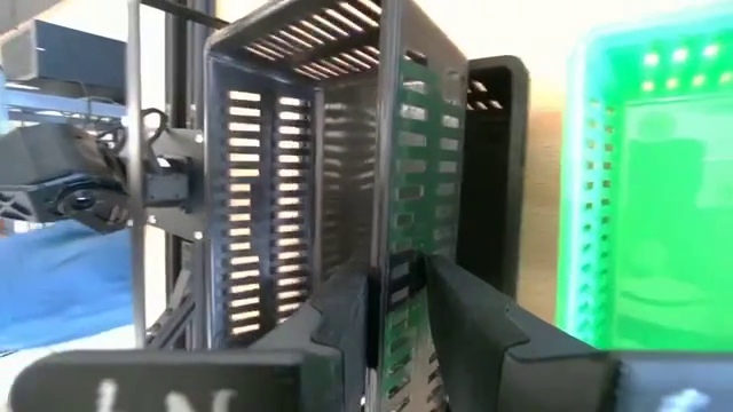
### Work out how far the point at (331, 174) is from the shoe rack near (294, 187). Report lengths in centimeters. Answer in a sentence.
No shoe rack in view, so I can't say.

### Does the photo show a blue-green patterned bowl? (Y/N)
N.

